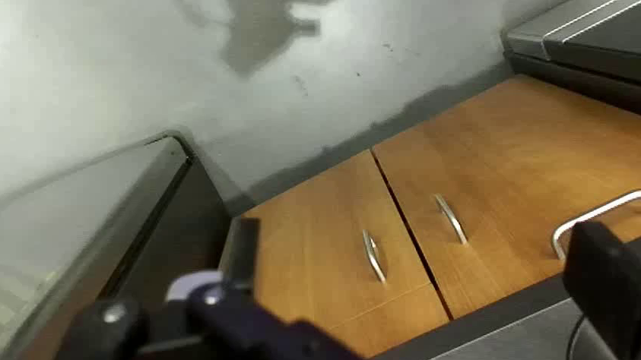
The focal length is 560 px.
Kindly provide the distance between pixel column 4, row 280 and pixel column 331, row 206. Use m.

0.519 meters

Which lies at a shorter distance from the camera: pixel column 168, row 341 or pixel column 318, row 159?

Pixel column 168, row 341

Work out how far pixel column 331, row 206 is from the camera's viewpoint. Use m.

1.000 meters

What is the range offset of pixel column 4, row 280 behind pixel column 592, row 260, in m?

0.593 meters

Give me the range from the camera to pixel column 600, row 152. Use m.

0.694 meters

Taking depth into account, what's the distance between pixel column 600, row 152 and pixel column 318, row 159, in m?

0.745 meters

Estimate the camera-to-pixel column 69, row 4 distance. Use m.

1.224 meters

